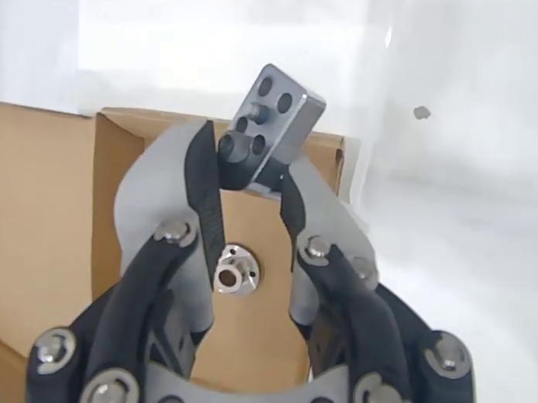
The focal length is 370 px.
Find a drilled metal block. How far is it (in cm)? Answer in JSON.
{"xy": [269, 127], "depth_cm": 12.6}
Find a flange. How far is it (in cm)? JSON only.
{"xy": [232, 279], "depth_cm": 37.6}
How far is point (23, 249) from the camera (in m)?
0.40
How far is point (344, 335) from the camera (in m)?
0.07
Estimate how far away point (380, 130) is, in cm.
32.0
